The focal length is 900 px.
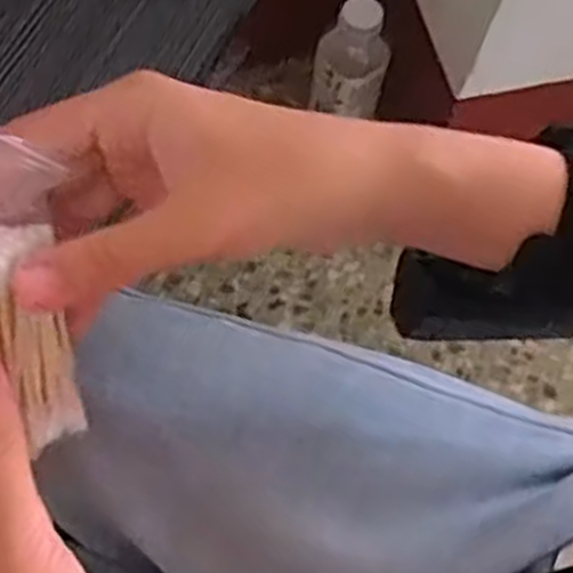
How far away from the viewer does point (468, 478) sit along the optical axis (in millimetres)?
371

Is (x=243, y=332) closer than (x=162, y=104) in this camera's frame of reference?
No

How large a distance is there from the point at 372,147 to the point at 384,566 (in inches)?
6.57

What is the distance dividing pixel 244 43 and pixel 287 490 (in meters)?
0.682

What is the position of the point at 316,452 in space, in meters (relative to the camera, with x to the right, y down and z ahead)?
(0.011, 0.065, 0.365)

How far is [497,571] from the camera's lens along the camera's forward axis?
1.165 ft

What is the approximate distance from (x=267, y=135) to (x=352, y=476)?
0.157 meters

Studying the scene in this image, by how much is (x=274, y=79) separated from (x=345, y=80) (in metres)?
0.137

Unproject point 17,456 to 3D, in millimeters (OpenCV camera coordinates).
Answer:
(-74, 46, 246)

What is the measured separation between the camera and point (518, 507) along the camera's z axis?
0.367m

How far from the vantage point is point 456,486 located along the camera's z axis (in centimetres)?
36.9

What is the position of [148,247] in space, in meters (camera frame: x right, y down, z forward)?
(-0.040, -0.011, 0.257)

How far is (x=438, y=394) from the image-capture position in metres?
0.411

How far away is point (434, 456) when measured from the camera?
0.374 m

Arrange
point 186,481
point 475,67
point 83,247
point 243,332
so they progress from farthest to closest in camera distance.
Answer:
point 475,67, point 243,332, point 186,481, point 83,247

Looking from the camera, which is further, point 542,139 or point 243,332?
point 243,332

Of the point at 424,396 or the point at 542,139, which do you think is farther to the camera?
the point at 424,396

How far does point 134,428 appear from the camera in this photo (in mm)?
350

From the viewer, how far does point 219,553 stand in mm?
363

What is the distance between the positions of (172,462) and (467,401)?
0.140 meters

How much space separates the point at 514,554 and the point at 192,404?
133 millimetres

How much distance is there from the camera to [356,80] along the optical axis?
839 millimetres

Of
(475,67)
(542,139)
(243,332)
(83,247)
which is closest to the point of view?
(83,247)
